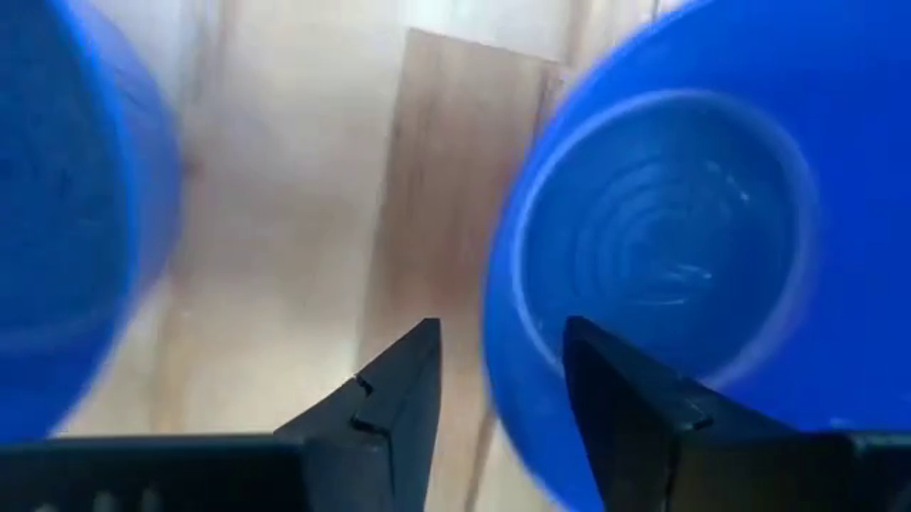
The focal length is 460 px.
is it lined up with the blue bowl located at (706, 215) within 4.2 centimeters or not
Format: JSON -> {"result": false}
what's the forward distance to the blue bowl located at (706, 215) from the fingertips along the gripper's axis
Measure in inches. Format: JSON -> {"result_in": 0.6}
